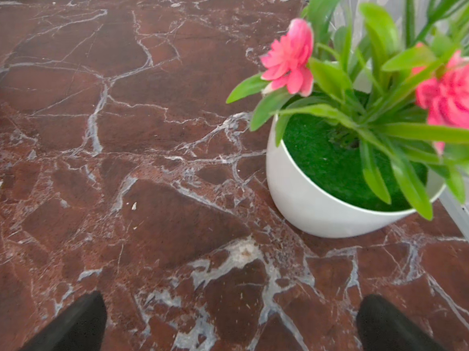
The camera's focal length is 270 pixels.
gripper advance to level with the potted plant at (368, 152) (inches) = 2
